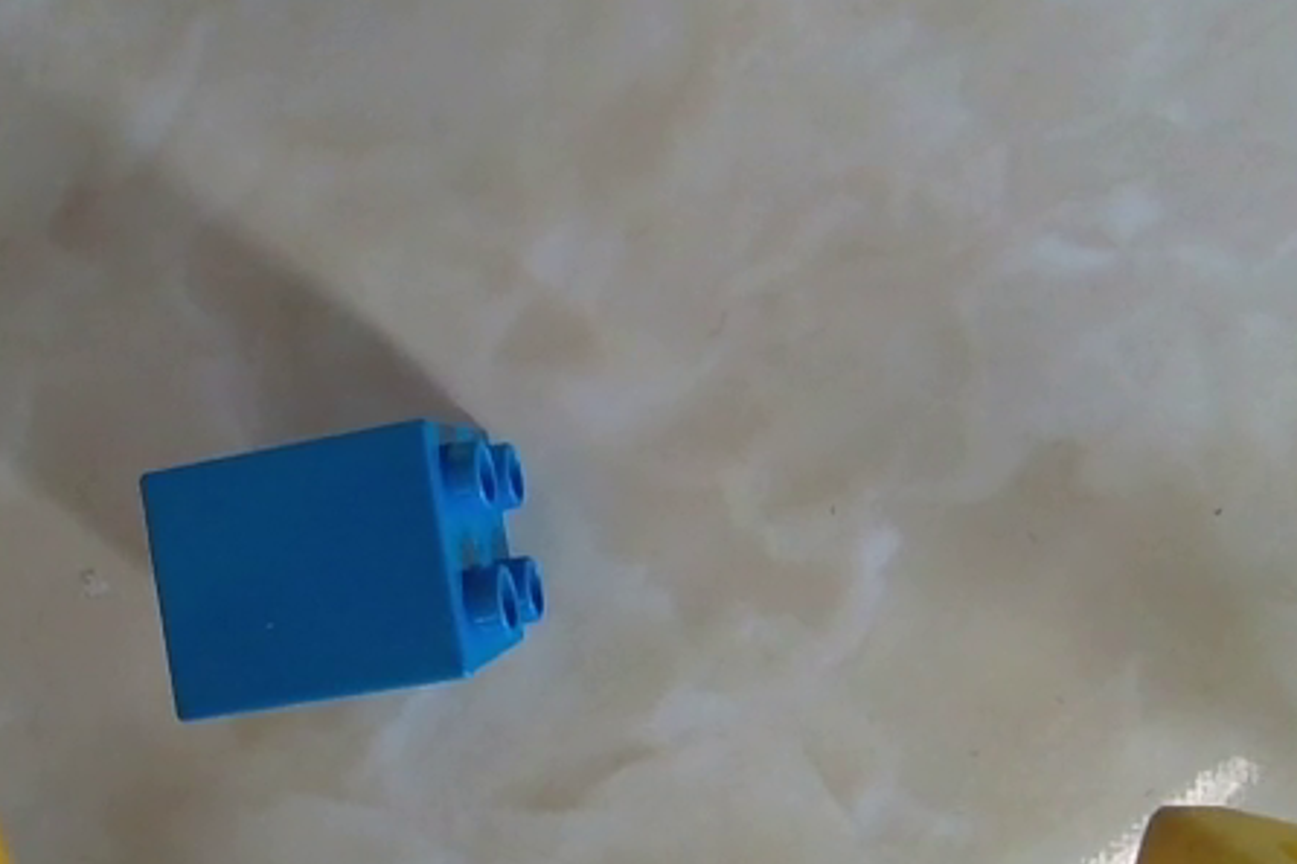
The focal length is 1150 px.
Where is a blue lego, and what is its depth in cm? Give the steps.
Pixel: (338, 565)
Opposite edges: (157, 596), (504, 538)
Span in the image = √((504 - 157)² + (596 - 538)²) = 352 px
True span ≈ 4.6 cm
Distance from the camera = focal length × true span / span in the image = 1150 × 4.6 / 352 = 15.0 cm
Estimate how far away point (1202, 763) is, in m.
0.150
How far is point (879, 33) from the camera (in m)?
0.161
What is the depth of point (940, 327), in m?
0.158
